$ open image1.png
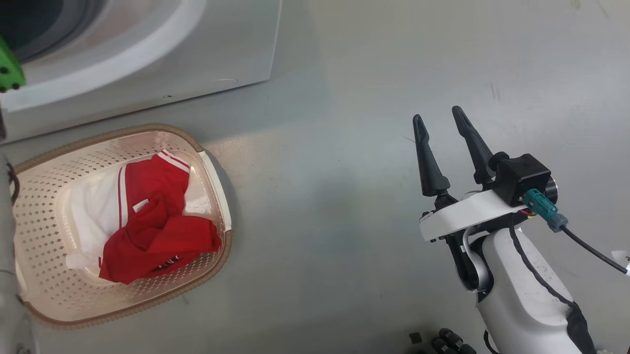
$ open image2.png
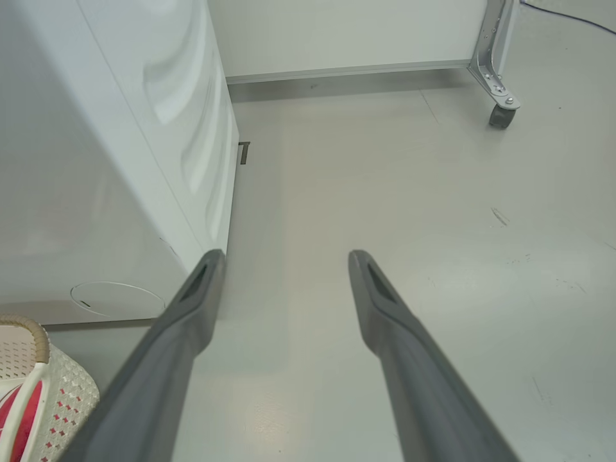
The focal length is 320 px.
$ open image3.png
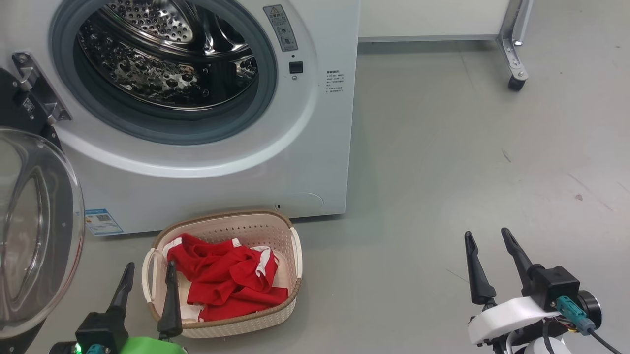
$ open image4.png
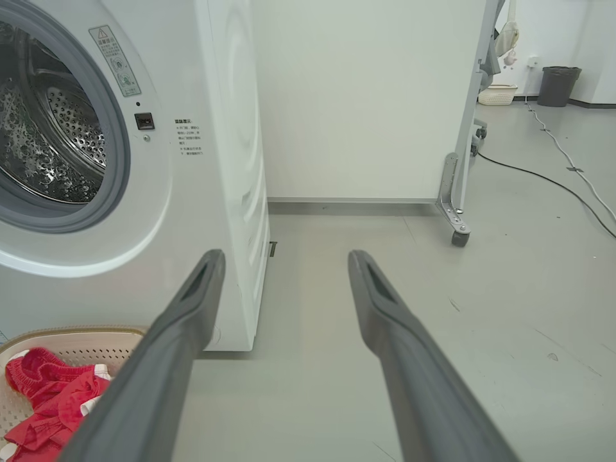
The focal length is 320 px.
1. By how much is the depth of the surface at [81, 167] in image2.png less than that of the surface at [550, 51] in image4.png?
92.3 inches.
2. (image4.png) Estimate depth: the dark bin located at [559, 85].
98.9 inches.
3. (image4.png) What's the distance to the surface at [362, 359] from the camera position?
24.6 inches.
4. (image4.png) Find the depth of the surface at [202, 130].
14.5 inches.
